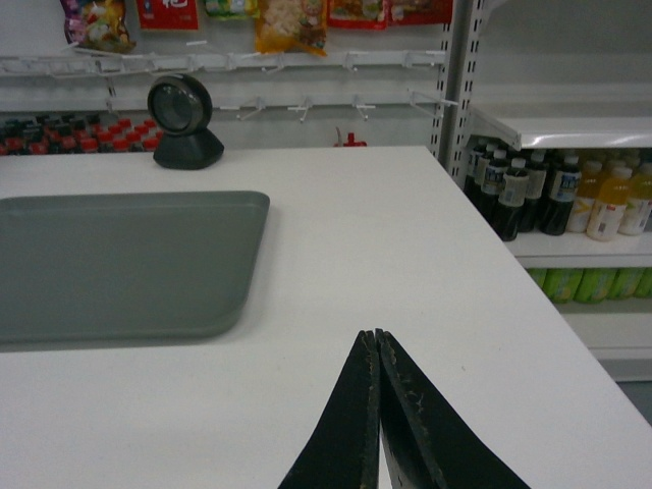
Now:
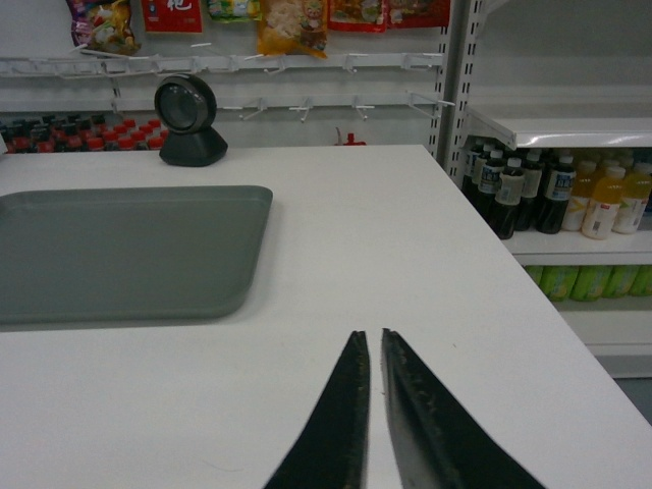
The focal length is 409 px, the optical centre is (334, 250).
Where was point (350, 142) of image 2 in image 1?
[351, 142]
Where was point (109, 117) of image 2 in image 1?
[104, 117]
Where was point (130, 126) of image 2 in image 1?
[126, 126]
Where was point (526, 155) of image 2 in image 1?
[530, 155]
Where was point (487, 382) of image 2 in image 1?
[501, 410]
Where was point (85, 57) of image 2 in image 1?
[78, 56]
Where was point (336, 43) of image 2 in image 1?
[336, 40]
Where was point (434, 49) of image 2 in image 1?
[436, 46]
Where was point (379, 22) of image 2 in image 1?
[380, 19]
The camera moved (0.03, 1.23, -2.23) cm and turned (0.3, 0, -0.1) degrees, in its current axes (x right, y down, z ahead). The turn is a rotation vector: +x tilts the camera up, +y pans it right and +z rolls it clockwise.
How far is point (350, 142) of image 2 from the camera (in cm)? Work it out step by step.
In image 1: (351, 142)
Lens distortion: small
Without the rotation = (351, 142) rotated by (-0.3, 0, 0.1) degrees = (351, 144)
Shift in y = 144 - 142 = 2 px, too small to triangulate
Estimated depth: about 115.9 cm
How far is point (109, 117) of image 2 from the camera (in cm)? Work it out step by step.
In image 1: (104, 117)
Lens distortion: small
Without the rotation = (104, 117) rotated by (-0.3, 0, 0.1) degrees = (105, 119)
Shift in x = 105 - 109 = -4 px, too small to triangulate
Estimated depth: about 114.0 cm
